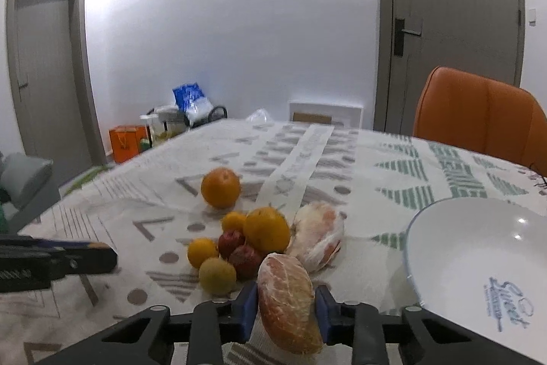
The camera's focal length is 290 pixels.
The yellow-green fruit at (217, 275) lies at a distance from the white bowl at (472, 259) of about 20.7 centimetres.
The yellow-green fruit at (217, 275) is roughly 2.8 centimetres across.
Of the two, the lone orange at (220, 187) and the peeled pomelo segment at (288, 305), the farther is the lone orange.
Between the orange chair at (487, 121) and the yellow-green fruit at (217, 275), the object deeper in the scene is the orange chair.
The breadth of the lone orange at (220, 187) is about 4.1 centimetres.
